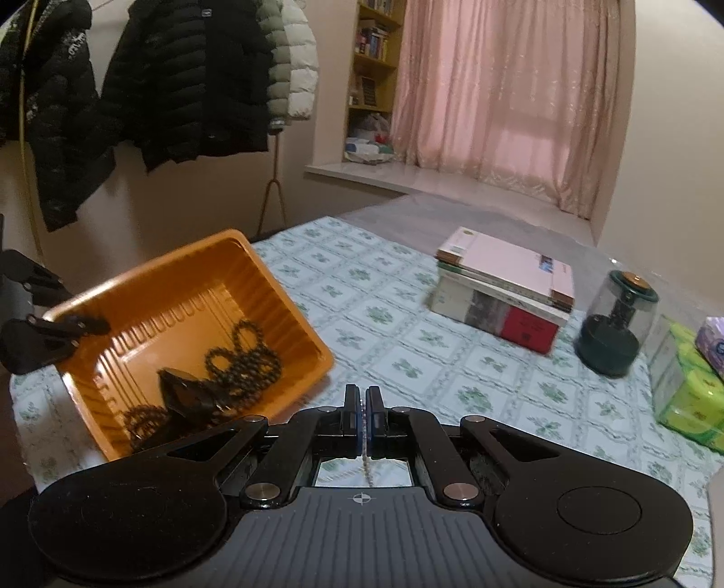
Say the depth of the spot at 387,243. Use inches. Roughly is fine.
It's about 31 inches away.
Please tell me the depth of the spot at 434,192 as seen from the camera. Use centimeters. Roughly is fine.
Looks like 141 centimeters.
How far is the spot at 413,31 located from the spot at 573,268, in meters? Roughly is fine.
They're about 1.94 meters apart.
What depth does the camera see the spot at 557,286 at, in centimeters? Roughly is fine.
Depth: 47 centimeters.
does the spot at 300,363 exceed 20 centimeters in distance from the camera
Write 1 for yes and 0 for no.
1
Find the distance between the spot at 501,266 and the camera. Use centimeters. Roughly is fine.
Somewhere near 51 centimeters.
